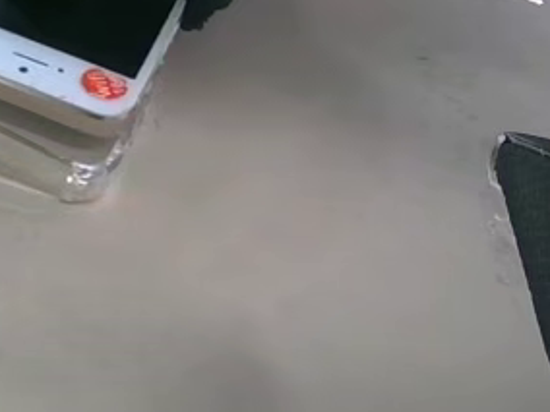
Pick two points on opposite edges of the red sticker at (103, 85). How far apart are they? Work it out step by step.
Real size ≈ 1.1 cm
Edges: (81, 77), (127, 94)
Size in the image = √((127 - 81)² + (94 - 77)²) = 49 px
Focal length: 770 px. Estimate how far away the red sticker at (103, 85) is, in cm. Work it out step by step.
Distance = focal length · real size / size in the image = 770 · 1.1 / 49 = 17.3 cm
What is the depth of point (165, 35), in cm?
19.9
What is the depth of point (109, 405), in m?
0.129
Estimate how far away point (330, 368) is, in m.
0.145
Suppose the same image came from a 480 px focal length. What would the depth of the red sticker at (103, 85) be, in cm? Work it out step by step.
Distance = focal length · real size / size in the image = 480 · 1.1 / 49 = 10.8 cm
